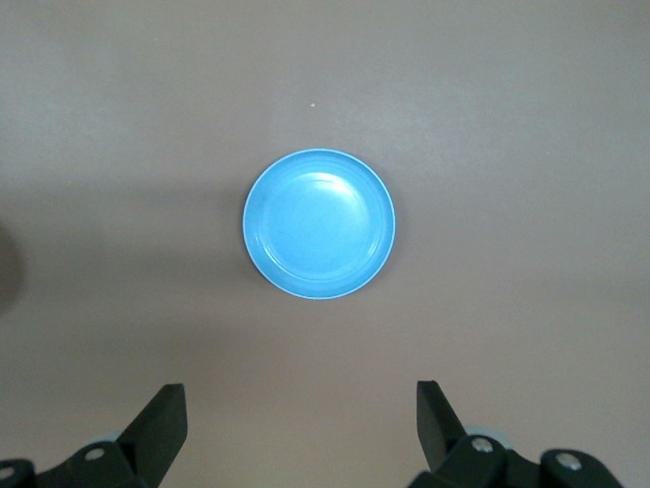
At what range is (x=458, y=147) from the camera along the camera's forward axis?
51.0 cm

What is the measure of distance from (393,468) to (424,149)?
48.0 cm

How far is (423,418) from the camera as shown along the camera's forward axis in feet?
0.457

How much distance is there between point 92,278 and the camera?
1.796 ft

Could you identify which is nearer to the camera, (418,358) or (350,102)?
(350,102)

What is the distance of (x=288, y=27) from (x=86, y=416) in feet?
2.050

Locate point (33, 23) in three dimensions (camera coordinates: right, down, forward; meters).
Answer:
(-0.364, -0.274, 0.482)

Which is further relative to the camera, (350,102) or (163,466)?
(350,102)

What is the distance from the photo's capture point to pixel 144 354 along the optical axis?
1.869 feet

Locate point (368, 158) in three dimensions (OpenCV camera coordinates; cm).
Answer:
(5.3, -11.4, 51.3)

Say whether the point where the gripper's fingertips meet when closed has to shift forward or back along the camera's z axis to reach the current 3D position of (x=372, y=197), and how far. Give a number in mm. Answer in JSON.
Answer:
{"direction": "forward", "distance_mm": 350}

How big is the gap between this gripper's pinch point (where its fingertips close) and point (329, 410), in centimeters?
46.2

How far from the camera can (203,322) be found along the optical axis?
1.835 ft

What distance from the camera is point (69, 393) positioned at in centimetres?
58.3

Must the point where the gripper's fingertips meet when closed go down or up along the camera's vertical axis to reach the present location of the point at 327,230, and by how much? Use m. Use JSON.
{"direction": "up", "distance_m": 0.080}

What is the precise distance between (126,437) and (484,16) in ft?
1.827

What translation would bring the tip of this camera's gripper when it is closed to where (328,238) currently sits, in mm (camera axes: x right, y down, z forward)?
(12, -69, 363)

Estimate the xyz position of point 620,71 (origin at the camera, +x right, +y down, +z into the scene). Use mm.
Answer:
(368, -219, 490)

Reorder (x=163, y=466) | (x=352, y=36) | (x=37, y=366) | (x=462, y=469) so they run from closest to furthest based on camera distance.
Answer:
(x=462, y=469)
(x=163, y=466)
(x=352, y=36)
(x=37, y=366)

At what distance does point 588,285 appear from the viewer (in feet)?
1.793

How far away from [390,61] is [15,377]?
69.4 centimetres

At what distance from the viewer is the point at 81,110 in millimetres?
503

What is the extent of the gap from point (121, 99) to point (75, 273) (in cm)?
24.9

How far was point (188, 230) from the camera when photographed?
1.749ft

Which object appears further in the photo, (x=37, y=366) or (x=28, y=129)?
(x=37, y=366)

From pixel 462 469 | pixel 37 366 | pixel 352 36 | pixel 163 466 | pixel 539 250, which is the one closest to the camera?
pixel 462 469

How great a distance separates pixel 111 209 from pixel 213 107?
0.197 meters
